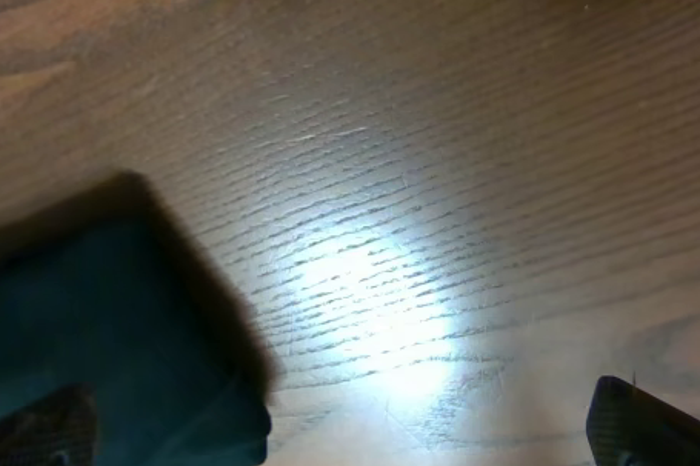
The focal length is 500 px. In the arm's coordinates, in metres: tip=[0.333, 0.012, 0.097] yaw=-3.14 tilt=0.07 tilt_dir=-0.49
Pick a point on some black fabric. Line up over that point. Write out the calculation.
Black fabric: at (82, 317)
Where the gripper would land: (358, 218)
Gap right in the picture ≈ -0.119 m
Gap up in the picture ≈ -0.047 m
Picture right, in the arm's axes = (cos(yaw), sin(yaw)) = (cos(-3.14), sin(-3.14)) = (-1.000, -0.002)
Picture up, in the arm's axes = (-sin(yaw), cos(yaw)) = (0.002, -1.000)
Move = gap right * picture right + gap up * picture up = -0.119 * (-1.000, -0.002) + (-0.047) * (0.002, -1.000) = (0.119, 0.047) m
Target = tip + move = (0.333, 0.012) + (0.119, 0.047) = (0.452, 0.059) m
Distance to move = sqrt(0.119^2 + 0.047^2) = 0.128 m
Lined up before the move (within 0.02 m)? 0.128 >= 0.02, so no
